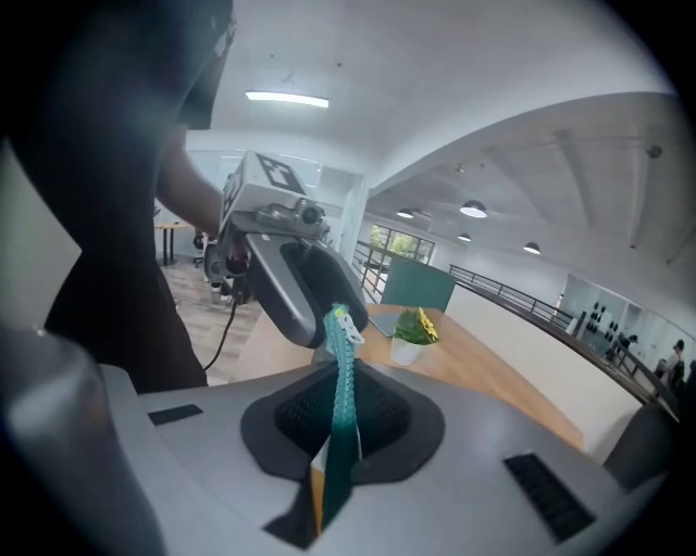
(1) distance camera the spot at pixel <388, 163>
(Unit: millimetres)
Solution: 2442mm
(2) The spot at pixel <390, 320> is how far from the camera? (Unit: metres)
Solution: 0.73m
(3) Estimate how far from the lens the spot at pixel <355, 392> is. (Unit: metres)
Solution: 0.09m
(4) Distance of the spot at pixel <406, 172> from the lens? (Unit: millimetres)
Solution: 1981mm
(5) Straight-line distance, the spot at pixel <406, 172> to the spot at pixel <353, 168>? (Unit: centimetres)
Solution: 140cm
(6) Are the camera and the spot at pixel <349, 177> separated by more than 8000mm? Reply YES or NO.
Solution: NO
